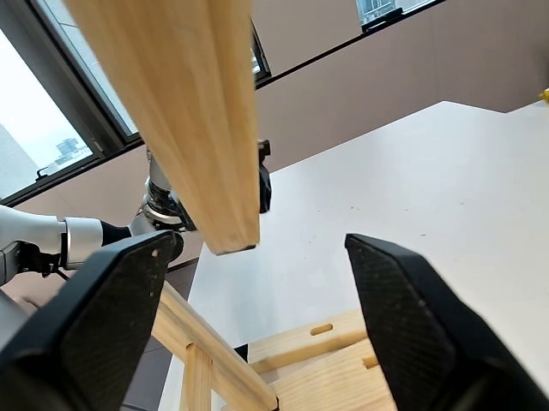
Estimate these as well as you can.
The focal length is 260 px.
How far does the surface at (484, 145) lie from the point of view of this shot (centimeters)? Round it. 53
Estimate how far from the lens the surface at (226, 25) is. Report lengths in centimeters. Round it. 8
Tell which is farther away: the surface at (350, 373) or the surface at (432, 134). surface at (432, 134)
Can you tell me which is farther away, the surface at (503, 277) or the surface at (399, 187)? surface at (399, 187)
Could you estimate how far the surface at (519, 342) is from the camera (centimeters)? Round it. 25
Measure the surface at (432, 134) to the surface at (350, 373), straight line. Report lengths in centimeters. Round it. 61
